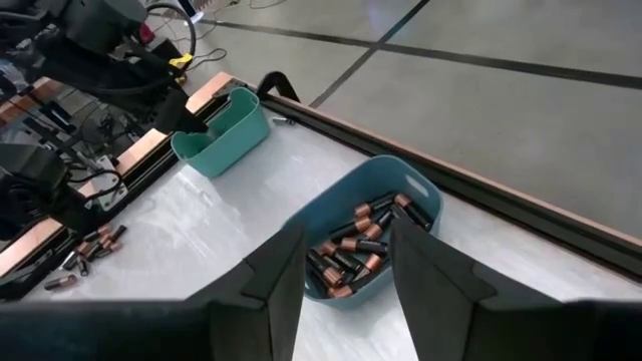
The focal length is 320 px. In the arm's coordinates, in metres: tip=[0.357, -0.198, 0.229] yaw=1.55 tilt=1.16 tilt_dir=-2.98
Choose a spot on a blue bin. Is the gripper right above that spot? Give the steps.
Blue bin: at (366, 241)
Going straight down, the gripper lands: below the picture
Gap right in the picture: about -0.042 m
Gap up in the picture: about 0.125 m
Picture right, in the arm's axes = (cos(yaw), sin(yaw)) = (cos(1.55), sin(1.55)) = (0.021, 1.000)
Picture up, in the arm's axes = (-sin(yaw), cos(yaw)) = (-1.000, 0.021)
Move = gap right * picture right + gap up * picture up = -0.042 * (0.021, 1.000) + 0.125 * (-1.000, 0.021) = (-0.126, -0.039) m
New position = tip + move = (0.357, -0.198) + (-0.126, -0.039) = (0.231, -0.237) m
Distance to move = sqrt((-0.126)^2 + (-0.039)^2) = 0.132 m
Lined up (within 0.02 m)? 0.132 >= 0.02, so no
